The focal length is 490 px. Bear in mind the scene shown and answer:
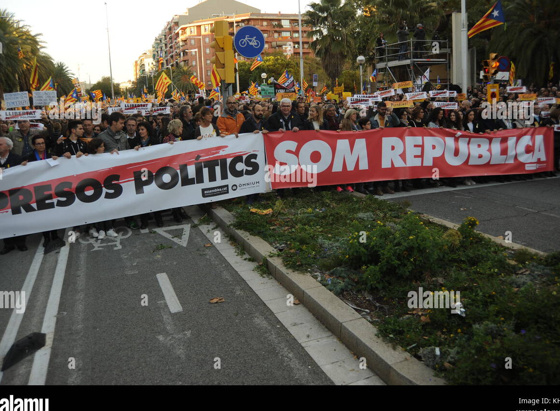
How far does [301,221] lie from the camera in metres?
7.99

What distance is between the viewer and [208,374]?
3.97 meters

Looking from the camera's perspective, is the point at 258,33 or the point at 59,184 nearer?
the point at 59,184

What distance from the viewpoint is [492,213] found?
8532mm

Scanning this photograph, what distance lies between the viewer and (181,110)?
10430mm

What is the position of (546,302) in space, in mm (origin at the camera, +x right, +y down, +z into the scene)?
(2144, 776, 3872)

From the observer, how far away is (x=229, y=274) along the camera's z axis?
634 cm

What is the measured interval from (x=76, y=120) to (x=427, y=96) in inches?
382

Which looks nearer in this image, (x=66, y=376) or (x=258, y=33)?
(x=66, y=376)

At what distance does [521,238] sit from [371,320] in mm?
3583

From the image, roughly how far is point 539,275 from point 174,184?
6.16 m

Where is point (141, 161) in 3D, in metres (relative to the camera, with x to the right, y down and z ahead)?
(-2.47, -0.78, 8.69)

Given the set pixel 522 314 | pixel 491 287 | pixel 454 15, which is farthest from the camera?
pixel 454 15

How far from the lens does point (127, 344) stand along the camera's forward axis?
454 cm

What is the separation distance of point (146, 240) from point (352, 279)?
3939mm

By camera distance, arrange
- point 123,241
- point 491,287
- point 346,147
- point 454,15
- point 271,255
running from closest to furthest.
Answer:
point 491,287, point 271,255, point 123,241, point 346,147, point 454,15

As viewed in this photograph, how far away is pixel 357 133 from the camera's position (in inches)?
409

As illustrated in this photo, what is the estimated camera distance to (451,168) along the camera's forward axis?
11.2m

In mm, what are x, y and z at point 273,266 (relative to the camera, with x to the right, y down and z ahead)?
(-75, 759, 6099)

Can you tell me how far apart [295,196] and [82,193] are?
402 cm

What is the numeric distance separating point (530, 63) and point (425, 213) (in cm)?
2589
